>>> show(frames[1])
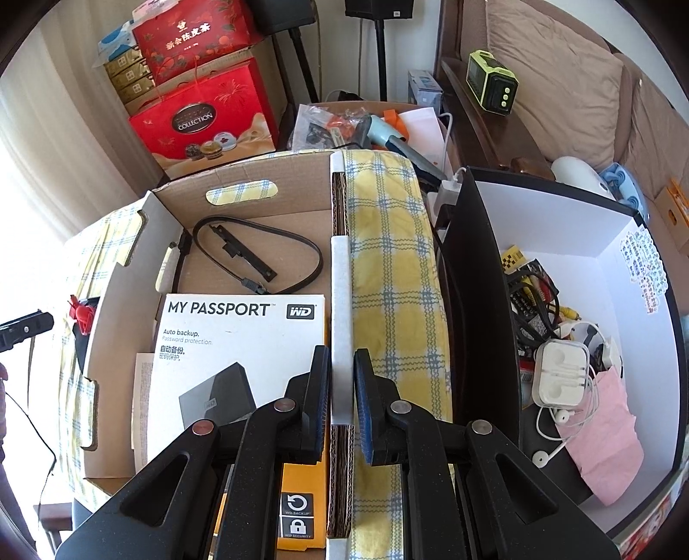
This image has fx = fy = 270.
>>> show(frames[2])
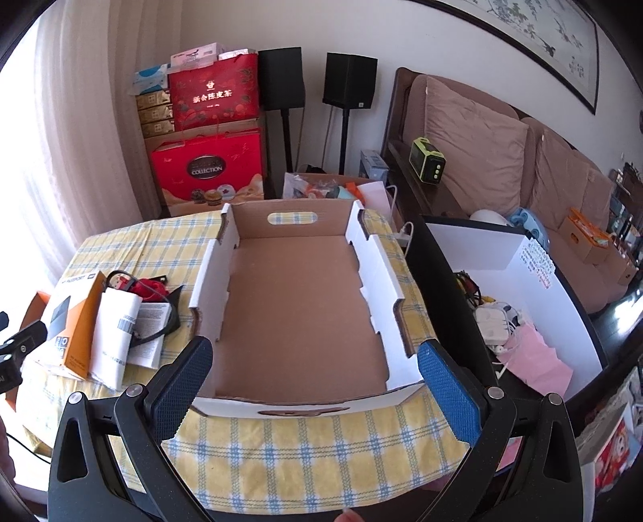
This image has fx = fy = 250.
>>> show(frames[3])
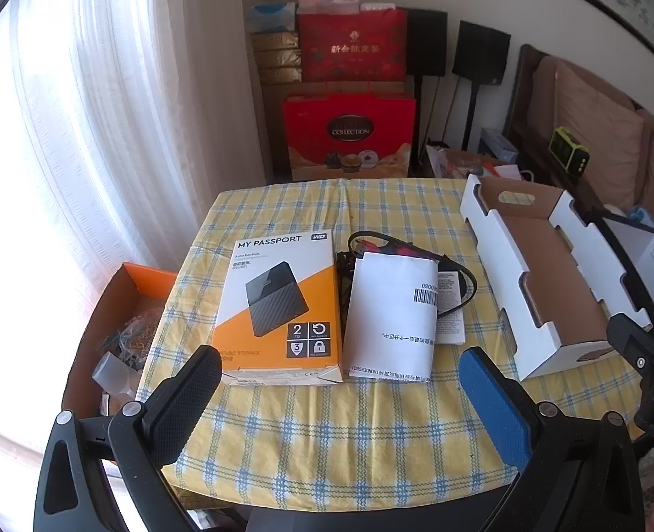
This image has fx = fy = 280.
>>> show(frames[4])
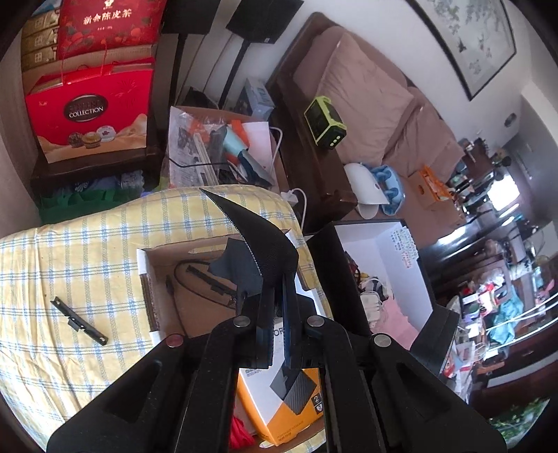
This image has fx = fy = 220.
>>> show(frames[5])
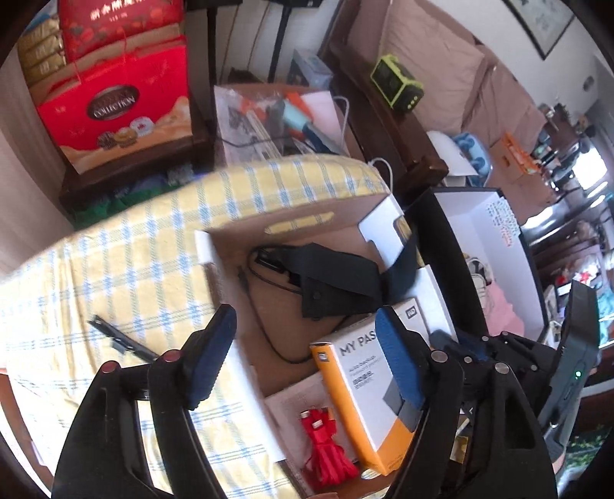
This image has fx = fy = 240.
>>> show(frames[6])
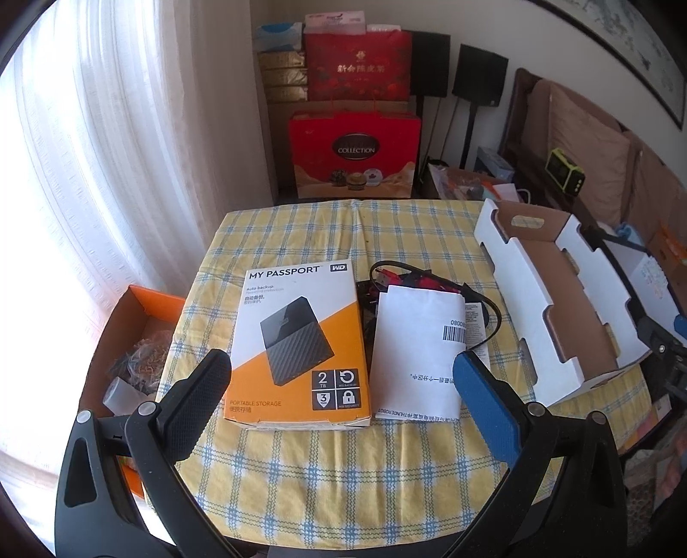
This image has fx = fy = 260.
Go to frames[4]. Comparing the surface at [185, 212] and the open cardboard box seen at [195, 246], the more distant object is the surface at [185, 212].
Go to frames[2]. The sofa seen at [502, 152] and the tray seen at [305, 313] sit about 1.03 metres from each other.
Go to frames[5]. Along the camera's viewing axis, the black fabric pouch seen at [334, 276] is 0.21 metres out.
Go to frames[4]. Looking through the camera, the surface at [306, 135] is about 0.57 metres away.
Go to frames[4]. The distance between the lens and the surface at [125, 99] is 0.33 metres.
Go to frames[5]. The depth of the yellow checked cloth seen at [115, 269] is 0.18 metres.
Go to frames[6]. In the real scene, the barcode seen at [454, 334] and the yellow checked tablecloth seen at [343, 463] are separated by 0.13 metres, point to point.
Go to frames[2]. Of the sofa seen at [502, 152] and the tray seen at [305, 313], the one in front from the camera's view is the tray.
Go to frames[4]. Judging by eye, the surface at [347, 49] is 0.58 metres from the camera.
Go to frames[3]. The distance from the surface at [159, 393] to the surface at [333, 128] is 0.69 metres.
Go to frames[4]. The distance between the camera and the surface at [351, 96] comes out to 0.69 metres.
